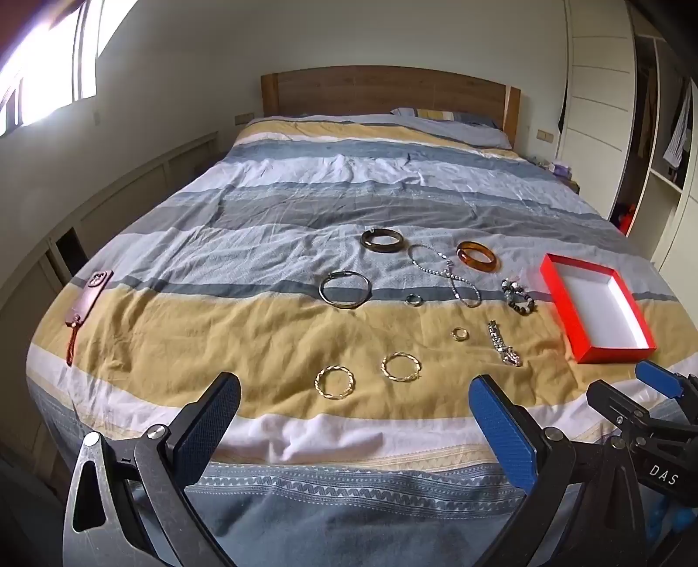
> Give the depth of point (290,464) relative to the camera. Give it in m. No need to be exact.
0.20 m.
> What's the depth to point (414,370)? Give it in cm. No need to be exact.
26 cm.
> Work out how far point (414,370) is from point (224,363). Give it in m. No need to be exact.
0.21 m.
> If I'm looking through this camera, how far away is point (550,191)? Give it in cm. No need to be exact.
80 cm.
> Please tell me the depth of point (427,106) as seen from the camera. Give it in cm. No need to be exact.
144 cm.
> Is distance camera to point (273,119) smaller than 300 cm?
Yes.
